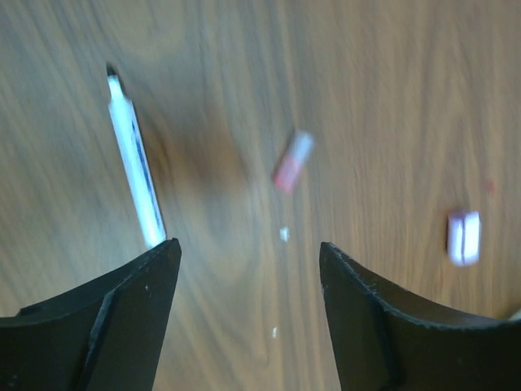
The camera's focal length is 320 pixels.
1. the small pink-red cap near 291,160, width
Close to 15 mm.
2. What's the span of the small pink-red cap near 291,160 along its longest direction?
42 mm or so.
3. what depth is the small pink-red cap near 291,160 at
218 mm, roughly.
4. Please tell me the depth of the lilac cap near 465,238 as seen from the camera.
It's about 265 mm away.
